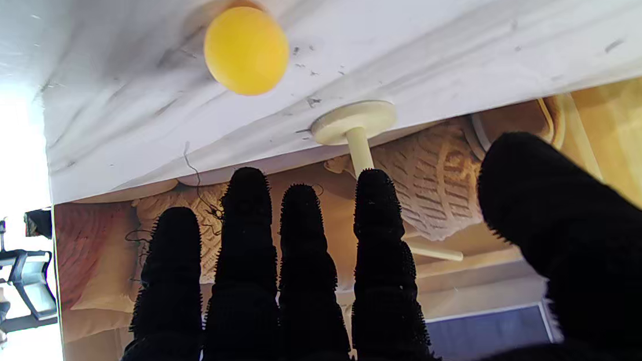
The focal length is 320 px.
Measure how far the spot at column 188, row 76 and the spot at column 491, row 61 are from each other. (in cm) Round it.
around 24 centimetres
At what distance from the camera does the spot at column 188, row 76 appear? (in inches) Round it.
around 8 inches
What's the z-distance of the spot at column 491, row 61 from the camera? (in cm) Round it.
around 27 centimetres
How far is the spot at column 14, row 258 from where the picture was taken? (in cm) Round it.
around 237 centimetres
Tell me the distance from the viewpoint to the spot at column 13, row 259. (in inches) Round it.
around 93 inches
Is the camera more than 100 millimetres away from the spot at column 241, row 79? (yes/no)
yes
